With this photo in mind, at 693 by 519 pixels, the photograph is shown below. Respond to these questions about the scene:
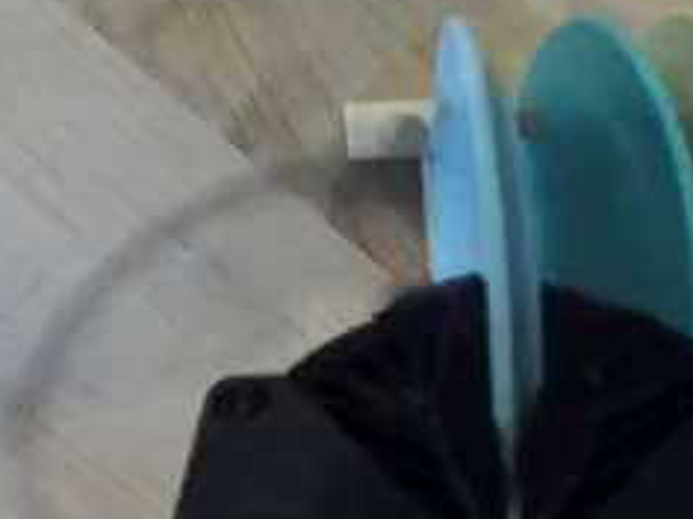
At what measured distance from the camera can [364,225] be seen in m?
0.310

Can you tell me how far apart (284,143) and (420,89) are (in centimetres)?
4.1

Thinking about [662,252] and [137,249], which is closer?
[662,252]

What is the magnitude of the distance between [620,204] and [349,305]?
4.36 inches

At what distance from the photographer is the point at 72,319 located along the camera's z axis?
1.023ft

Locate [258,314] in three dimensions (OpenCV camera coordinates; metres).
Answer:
(-0.024, 0.015, 0.313)

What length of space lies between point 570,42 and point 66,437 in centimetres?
17.9

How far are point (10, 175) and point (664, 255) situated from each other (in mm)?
184

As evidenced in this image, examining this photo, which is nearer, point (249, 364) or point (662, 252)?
point (662, 252)

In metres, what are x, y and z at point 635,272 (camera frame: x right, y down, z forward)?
(0.060, 0.003, 0.217)

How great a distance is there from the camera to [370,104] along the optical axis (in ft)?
0.962

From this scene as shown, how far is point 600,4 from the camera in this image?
305 mm

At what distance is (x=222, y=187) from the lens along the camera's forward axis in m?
0.308

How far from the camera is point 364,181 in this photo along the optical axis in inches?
12.16

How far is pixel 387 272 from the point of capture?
1.023 feet

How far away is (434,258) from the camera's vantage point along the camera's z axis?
0.284 m

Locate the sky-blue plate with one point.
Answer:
(470, 193)

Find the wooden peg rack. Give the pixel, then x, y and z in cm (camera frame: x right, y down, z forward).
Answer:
(402, 134), at (1.5, -3.4, 29.0)
